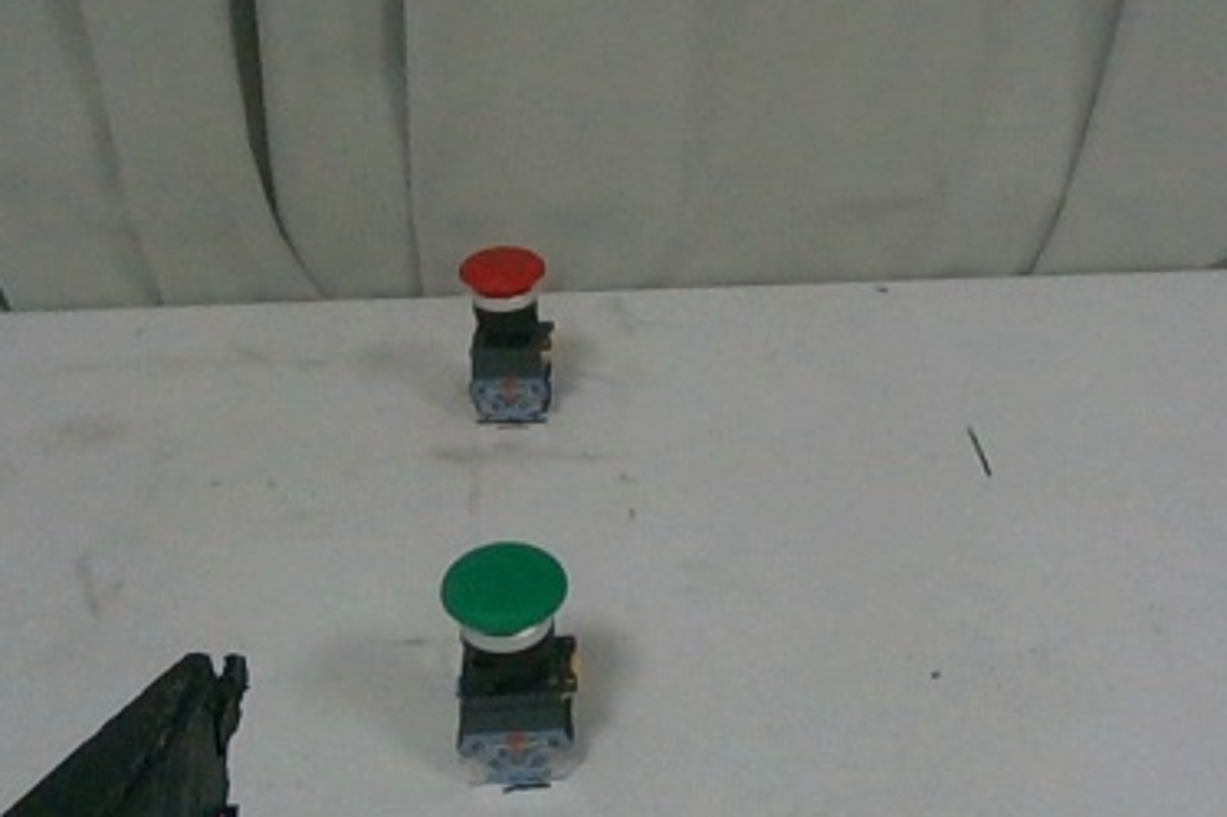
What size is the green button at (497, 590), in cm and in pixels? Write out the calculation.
Physical size ≈ 3.6 cm
Edges: (449, 615), (555, 563)
Apparent size = sqrt((555 - 449)^2 + (615 - 563)^2) = 118 px
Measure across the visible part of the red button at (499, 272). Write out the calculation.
Physical size ≈ 3.6 cm
Edges: (460, 272), (542, 272)
Apparent size = 542 - 460 = 82 px
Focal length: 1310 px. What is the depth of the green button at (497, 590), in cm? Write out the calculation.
Distance from the camera = focal length * physical size / apparent size = 1310 * 3.6 / 118 = 40.0 cm
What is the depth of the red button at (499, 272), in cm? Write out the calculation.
Distance from the camera = focal length * physical size / apparent size = 1310 * 3.6 / 82 = 57.5 cm
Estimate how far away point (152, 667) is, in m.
0.476
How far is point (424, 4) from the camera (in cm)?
59.7
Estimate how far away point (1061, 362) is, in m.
0.643
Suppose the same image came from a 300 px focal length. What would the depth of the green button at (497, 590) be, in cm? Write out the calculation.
Distance from the camera = focal length * physical size / apparent size = 300 * 3.6 / 118 = 9.2 cm
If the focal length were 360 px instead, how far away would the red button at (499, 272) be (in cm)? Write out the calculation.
Distance from the camera = focal length * physical size / apparent size = 360 * 3.6 / 82 = 15.8 cm
